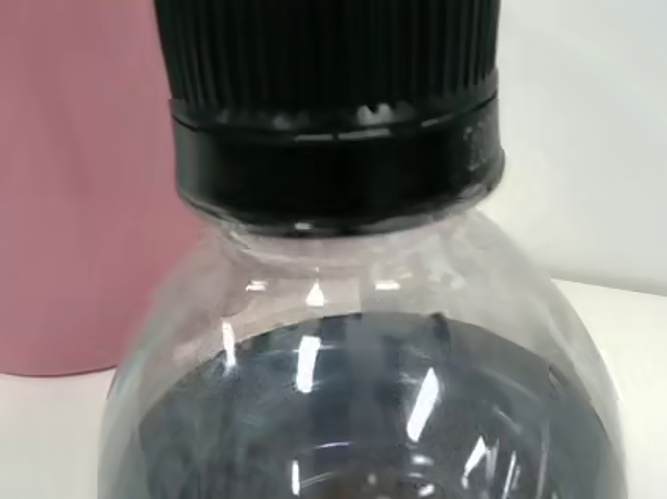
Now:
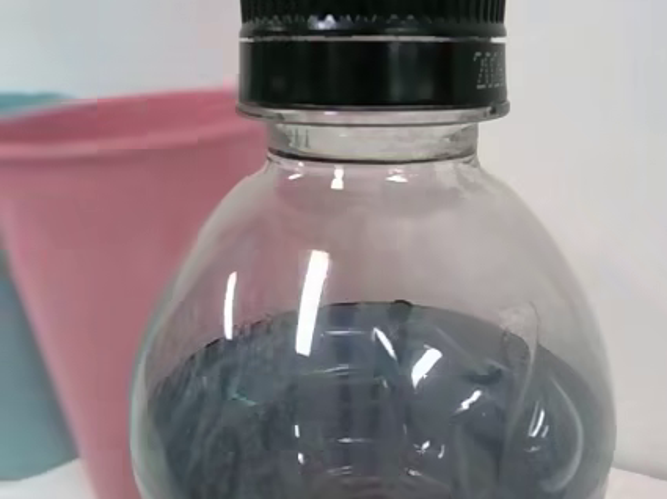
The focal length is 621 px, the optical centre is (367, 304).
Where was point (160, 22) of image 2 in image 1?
out of view
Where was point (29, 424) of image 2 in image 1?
out of view
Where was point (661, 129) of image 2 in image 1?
out of view
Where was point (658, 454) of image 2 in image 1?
[581, 253]
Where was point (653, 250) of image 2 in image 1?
out of view
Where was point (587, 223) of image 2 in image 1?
out of view
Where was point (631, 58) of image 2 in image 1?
out of view
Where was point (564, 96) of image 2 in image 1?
out of view
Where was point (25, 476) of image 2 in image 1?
out of view
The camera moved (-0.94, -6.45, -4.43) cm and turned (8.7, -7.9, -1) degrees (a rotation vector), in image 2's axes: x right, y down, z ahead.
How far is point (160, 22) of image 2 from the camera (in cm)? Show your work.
Match in image 1: out of view, so can't triangulate
Depth by eye: about 37.5 cm
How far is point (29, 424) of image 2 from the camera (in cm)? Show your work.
Match in image 1: out of view, so can't triangulate
Depth by eye: about 38.1 cm
